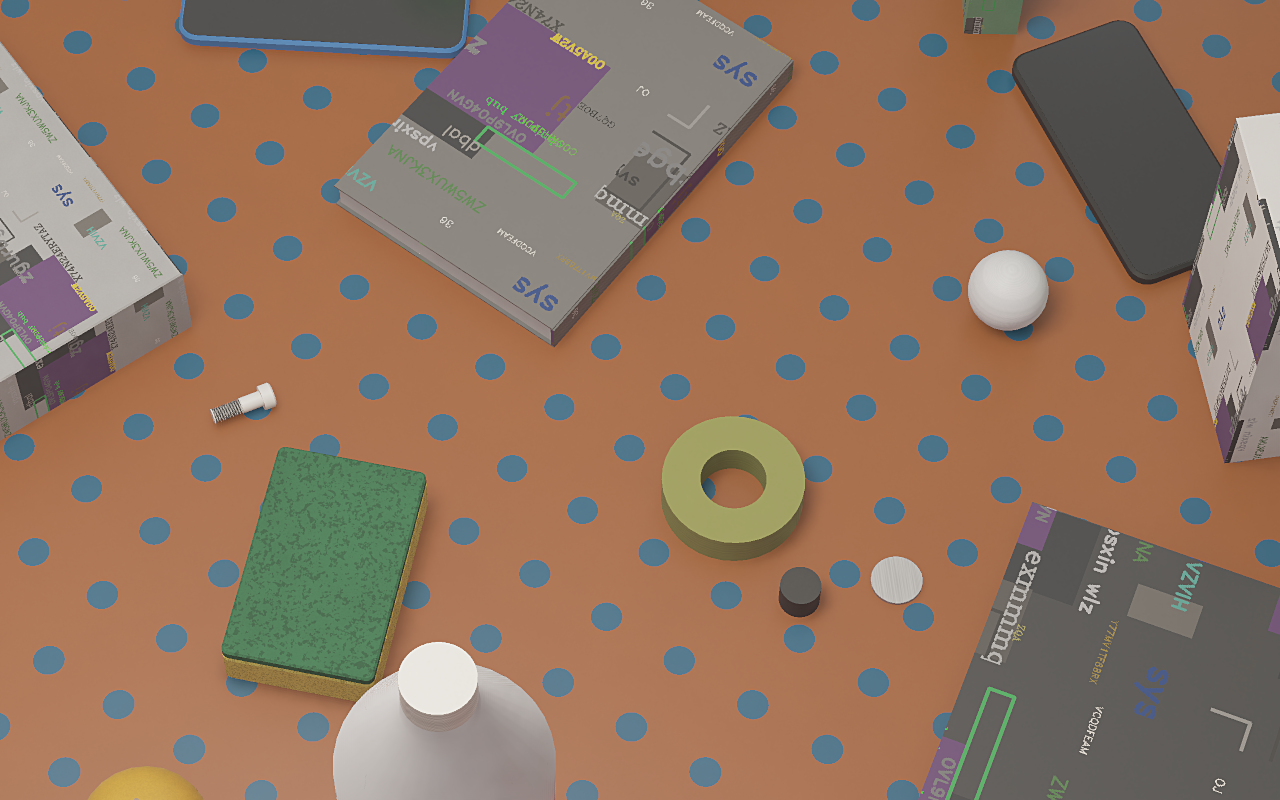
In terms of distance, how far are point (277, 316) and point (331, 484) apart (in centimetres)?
11.8

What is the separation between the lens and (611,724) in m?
1.660

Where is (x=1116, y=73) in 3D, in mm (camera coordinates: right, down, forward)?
(247, -169, 1836)

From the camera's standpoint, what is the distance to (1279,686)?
5.457 ft

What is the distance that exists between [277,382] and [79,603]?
0.493 feet

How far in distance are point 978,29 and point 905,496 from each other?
278 millimetres

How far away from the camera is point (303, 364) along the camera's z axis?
5.749 ft

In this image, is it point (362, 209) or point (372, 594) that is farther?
point (362, 209)

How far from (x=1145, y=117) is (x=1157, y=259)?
86 mm

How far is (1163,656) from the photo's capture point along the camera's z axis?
167.0 cm

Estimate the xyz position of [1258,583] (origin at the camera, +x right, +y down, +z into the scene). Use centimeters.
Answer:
(29.5, 8.8, 169.0)

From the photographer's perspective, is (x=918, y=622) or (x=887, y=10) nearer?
(x=918, y=622)

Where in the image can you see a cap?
(799, 592)

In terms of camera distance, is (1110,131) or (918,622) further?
(1110,131)

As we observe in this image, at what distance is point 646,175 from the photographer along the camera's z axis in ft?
5.871

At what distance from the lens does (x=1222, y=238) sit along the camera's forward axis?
5.520ft

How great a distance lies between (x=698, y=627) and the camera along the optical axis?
1685 mm

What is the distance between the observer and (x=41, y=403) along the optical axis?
1.726 metres
